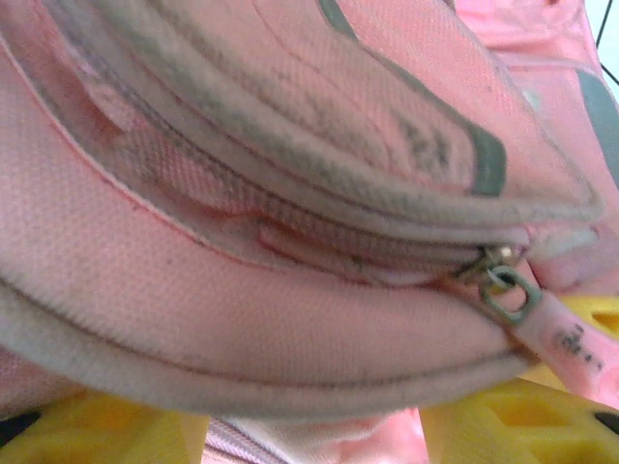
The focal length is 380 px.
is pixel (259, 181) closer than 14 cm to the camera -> Yes
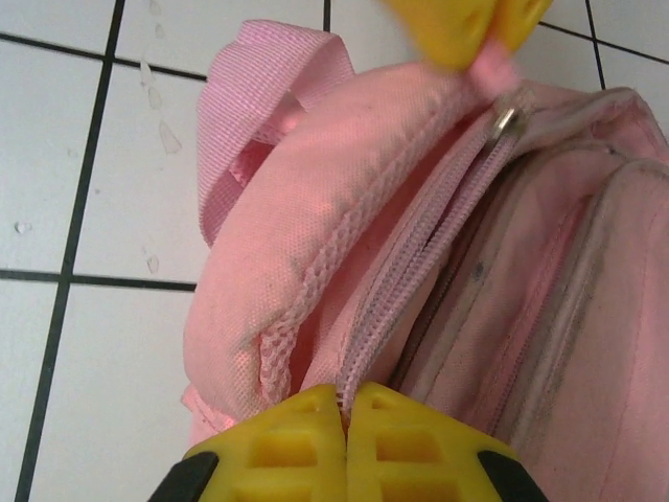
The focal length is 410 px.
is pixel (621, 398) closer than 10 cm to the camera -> No
